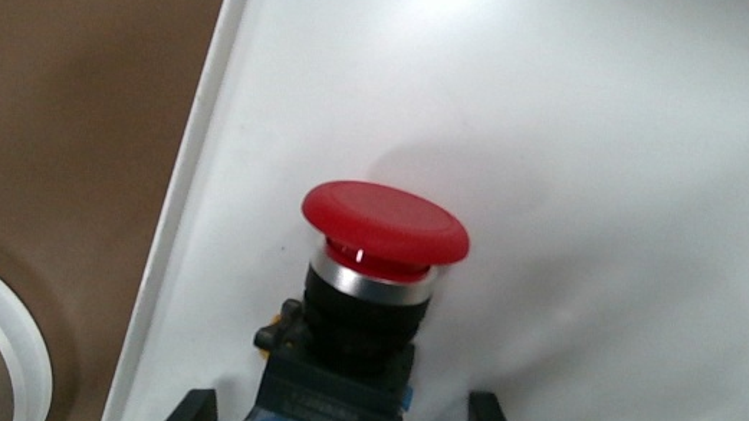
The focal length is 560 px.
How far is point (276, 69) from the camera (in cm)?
16.0
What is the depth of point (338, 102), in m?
0.159
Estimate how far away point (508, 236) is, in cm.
15.8
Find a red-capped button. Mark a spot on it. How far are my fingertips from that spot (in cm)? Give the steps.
Where the fingertips would meet: pixel (346, 415), depth ≈ 16.4 cm
Red-capped button: pixel (384, 232), depth ≈ 12.9 cm
Forward = object depth - fingertip depth = 12.9 - 16.4 = -3.5 cm
Right of the fingertips ≈ 1.1 cm
Down from the fingertips ≈ -5.5 cm
Distance = sqrt(forward^2 + right^2 + down^2) = sqrt((-3.5)^2 + 1.1^2 + (-5.5)^2) = 6.6 cm
